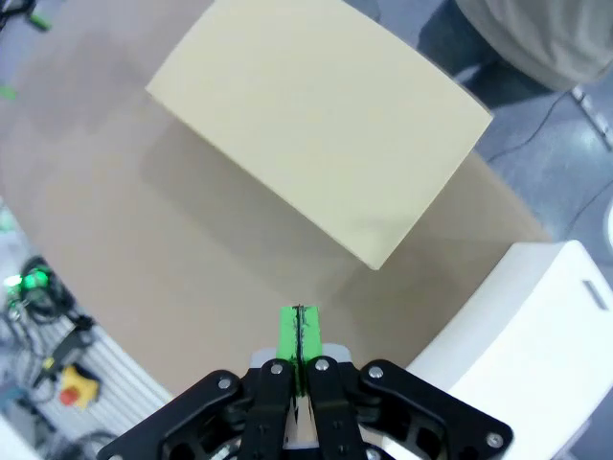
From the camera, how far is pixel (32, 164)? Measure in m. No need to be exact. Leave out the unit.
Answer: 0.76
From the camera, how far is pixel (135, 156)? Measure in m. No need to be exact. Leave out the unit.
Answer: 0.66
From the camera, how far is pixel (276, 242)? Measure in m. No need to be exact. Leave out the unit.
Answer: 0.60
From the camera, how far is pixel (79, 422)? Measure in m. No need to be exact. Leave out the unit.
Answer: 1.25
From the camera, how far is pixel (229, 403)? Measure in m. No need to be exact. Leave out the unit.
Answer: 0.09
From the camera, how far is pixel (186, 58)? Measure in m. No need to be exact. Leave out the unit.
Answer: 0.42
